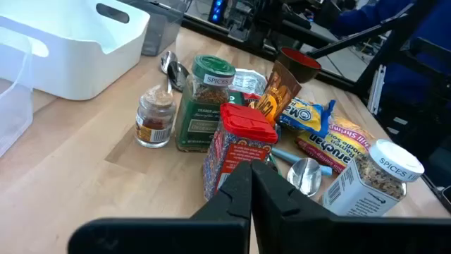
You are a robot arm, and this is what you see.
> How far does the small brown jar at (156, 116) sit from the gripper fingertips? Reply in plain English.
Looks like 15.3cm.
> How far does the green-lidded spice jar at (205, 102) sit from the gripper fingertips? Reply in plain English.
Looks like 13.3cm.
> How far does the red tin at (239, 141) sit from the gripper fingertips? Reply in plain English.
Looks like 7.2cm.
